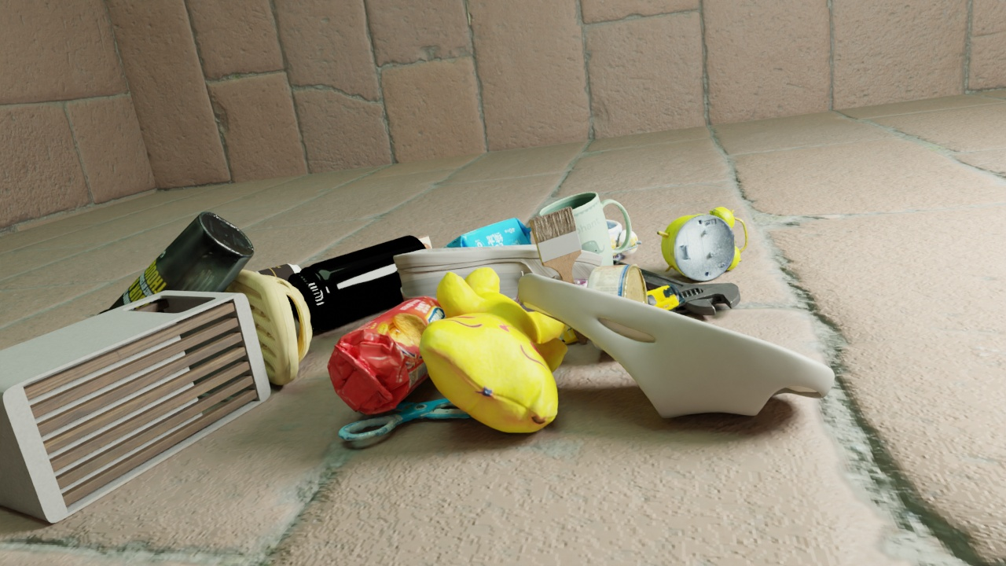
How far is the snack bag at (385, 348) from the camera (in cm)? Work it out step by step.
Opposite edges: (330, 380), (443, 316)
True size across the view ~ 12.3 cm
Apparent size = sqrt((443 - 330)**2 + (380 - 316)**2) = 130 px
Focal length ~ 720 px
Depth = focal length * true size / apparent size = 720 * 12.3 / 130 = 68.1 cm
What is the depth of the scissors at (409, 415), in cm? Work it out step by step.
Opposite edges: (338, 436), (462, 410)
True size across the view ~ 11.4 cm
Apparent size = sqrt((462 - 338)**2 + (436 - 410)**2) = 127 px
Depth = focal length * true size / apparent size = 720 * 11.4 / 127 = 64.6 cm
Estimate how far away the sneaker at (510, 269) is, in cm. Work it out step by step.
Opposite edges: (397, 272), (601, 264)
True size across the view ~ 23.1 cm
Apparent size = sqrt((601 - 397)**2 + (272 - 264)**2) = 204 px
Depth = focal length * true size / apparent size = 720 * 23.1 / 204 = 81.5 cm
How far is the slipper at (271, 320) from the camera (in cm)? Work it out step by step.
Opposite edges: (242, 270), (294, 379)
True size across the view ~ 14.1 cm
Apparent size = sqrt((294 - 242)**2 + (379 - 270)**2) = 121 px
Depth = focal length * true size / apparent size = 720 * 14.1 / 121 = 83.9 cm
